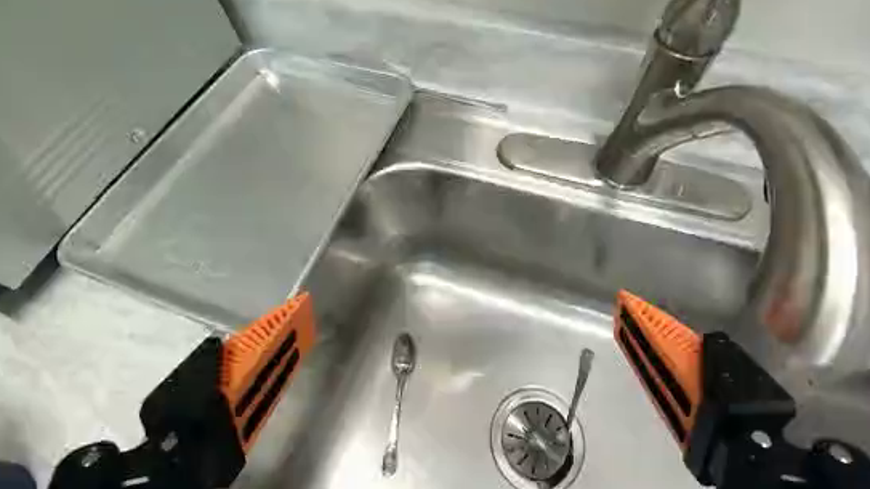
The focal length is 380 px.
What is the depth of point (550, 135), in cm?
42.7
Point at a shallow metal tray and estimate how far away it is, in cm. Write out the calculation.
Position in the image: (220, 218)
Endpoints: (147, 296), (366, 69)
Span in pixels = √((366 - 147)² + (296 - 69)²) = 315 px
Real span ≈ 31.9 cm
Depth = focal length · real span / span in pixels = 380 · 31.9 / 315 = 38.5 cm
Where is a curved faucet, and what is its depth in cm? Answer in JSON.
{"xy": [822, 286], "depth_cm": 14.6}
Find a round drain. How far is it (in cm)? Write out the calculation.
Position in the image: (534, 456)
Endpoints: (498, 467), (563, 424)
Span in pixels = √((563 - 498)² + (467 - 424)²) = 78 px
Real span ≈ 9.3 cm
Depth = focal length · real span / span in pixels = 380 · 9.3 / 78 = 45.3 cm
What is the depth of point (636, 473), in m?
0.434
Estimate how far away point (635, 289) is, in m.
0.447
